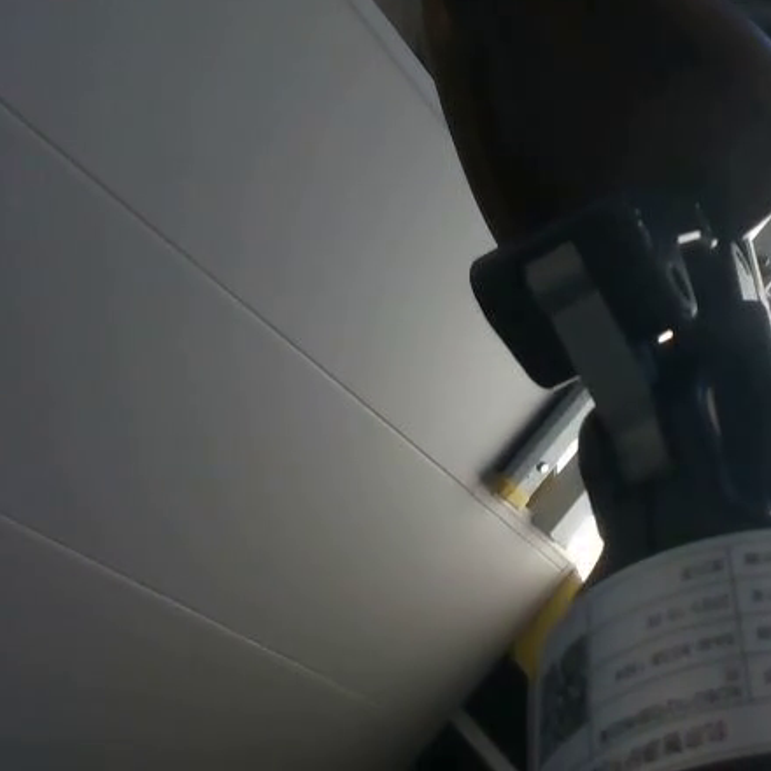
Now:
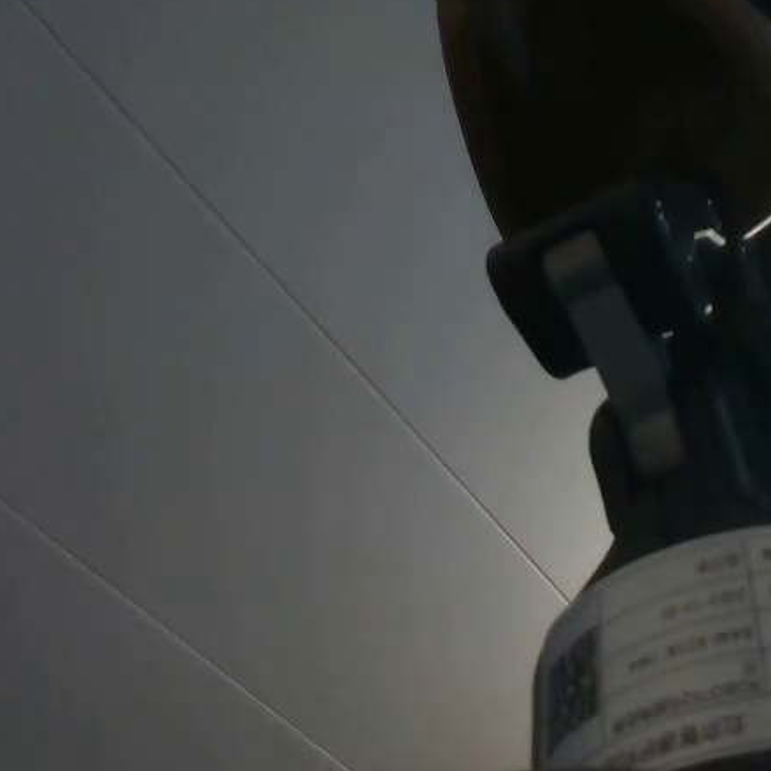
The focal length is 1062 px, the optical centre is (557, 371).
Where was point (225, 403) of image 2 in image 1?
[13, 278]
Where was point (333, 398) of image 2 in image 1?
[129, 260]
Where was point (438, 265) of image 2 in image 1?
[218, 111]
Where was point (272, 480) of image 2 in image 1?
[78, 351]
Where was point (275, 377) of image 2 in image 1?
[63, 245]
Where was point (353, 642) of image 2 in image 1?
[190, 498]
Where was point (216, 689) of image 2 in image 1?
[56, 563]
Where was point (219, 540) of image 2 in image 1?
[33, 418]
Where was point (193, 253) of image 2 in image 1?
out of view
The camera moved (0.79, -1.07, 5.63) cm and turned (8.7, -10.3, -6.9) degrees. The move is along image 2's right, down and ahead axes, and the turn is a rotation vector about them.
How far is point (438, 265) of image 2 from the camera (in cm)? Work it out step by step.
In image 1: (218, 111)
Lens distortion: small
Corrected for the turn = (218, 111) rotated by (-8.7, 10.3, 6.9) degrees = (447, 258)
Disparity in x = 447 − 438 = 9 px, too small to triangulate
Depth ≈ 134.7 cm
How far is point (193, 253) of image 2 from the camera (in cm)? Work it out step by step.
In image 1: out of view, so can't triangulate
Depth ≈ 120.1 cm
